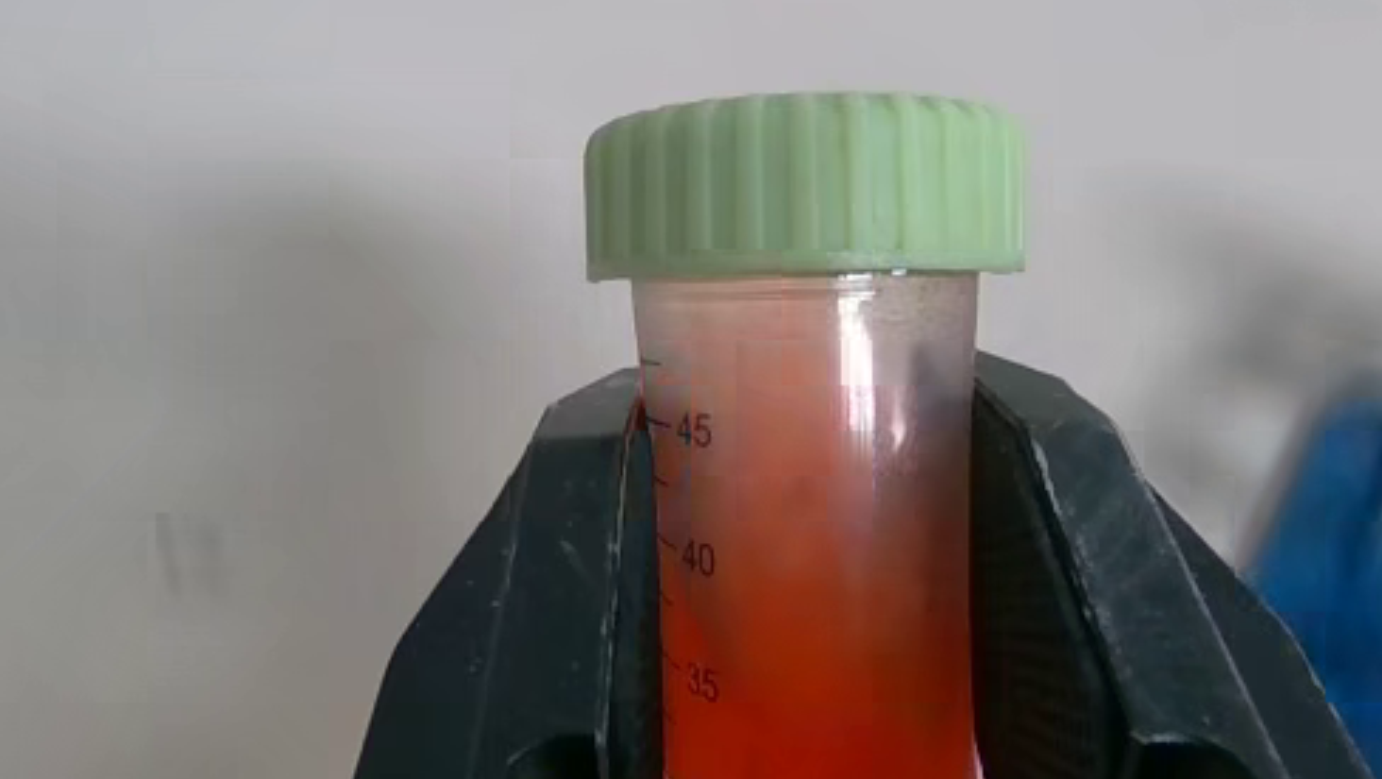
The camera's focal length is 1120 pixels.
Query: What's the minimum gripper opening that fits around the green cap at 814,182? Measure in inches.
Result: 0.5 inches
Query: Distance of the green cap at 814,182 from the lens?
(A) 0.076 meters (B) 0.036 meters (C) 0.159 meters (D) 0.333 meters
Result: (A) 0.076 meters
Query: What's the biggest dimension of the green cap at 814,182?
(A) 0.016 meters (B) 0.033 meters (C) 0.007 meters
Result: (B) 0.033 meters
